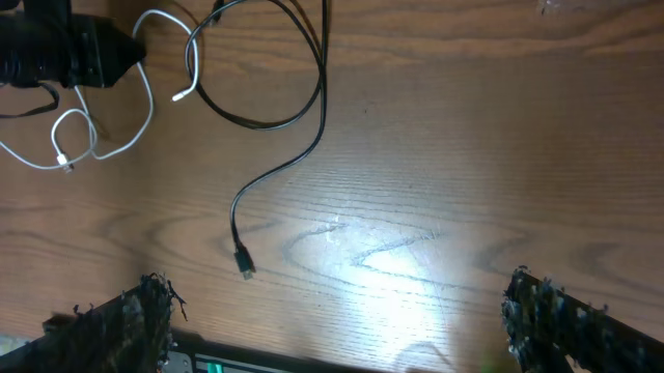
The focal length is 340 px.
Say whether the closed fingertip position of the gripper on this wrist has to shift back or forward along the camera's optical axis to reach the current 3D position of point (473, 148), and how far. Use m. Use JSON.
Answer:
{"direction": "forward", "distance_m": 0.250}

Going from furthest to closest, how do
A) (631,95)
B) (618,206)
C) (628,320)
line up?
(628,320)
(618,206)
(631,95)

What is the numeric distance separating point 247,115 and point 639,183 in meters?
0.407

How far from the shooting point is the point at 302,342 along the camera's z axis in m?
0.458

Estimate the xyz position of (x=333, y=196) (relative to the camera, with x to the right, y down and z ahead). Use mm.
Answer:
(6, 13, 397)

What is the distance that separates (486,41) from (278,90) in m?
0.220

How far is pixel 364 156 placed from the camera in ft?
1.234

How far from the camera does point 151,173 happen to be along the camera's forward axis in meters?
0.458

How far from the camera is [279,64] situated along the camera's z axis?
0.377 m

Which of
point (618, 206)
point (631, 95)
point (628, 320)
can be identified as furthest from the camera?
point (628, 320)

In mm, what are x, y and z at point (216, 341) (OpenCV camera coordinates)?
(-168, 234, 500)

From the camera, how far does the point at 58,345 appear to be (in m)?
0.060

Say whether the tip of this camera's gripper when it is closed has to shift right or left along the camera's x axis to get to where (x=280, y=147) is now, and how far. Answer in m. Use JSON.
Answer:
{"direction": "left", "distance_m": 0.057}

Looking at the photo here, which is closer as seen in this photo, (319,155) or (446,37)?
(446,37)

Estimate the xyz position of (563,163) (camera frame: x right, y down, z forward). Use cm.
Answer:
(22.9, -2.1, 32.5)

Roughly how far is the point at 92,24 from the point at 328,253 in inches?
13.48

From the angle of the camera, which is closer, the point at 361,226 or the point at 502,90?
the point at 502,90

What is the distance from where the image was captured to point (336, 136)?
1.243 ft

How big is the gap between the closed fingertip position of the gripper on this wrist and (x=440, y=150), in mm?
293

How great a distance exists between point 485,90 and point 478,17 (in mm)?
69

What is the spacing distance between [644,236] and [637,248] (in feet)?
0.042

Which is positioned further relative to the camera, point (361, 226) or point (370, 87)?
point (361, 226)

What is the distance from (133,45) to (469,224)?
1.425 feet

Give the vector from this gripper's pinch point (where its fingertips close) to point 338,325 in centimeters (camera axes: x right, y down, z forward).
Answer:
(1.3, 14.9, 34.2)

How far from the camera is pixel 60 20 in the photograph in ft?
1.017

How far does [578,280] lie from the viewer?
1.138ft

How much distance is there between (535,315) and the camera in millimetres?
81
